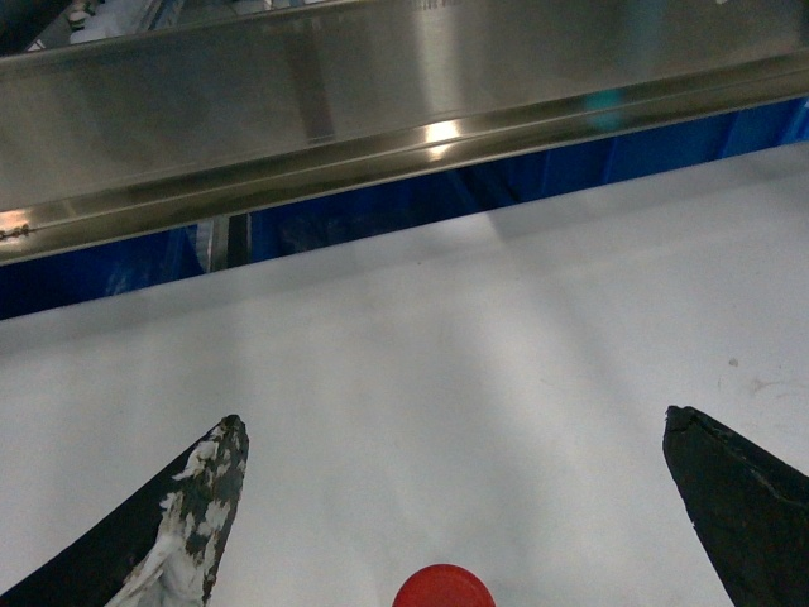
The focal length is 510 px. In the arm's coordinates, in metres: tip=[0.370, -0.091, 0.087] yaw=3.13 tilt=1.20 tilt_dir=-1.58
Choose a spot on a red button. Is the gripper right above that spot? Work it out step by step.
Red button: pixel (439, 584)
Spot straight below the gripper: (456, 556)
Offset right in the image ≈ -0.007 m
Offset up in the image ≈ -0.009 m
Image right, in the arm's axes = (cos(yaw), sin(yaw)) = (cos(3.13), sin(3.13)) = (-1.000, 0.012)
Image up, in the arm's axes = (-sin(yaw), cos(yaw)) = (-0.012, -1.000)
Move = offset right * image right + offset up * image up = -0.007 * (-1.000, 0.012) + (-0.009) * (-0.012, -1.000) = (0.007, 0.009) m
New position = tip + move = (0.370, -0.091) + (0.007, 0.009) = (0.377, -0.082) m
Distance to move = sqrt(0.007^2 + 0.009^2) = 0.011 m
Lined up (within 0.02 m)? 0.011 < 0.02, so yes
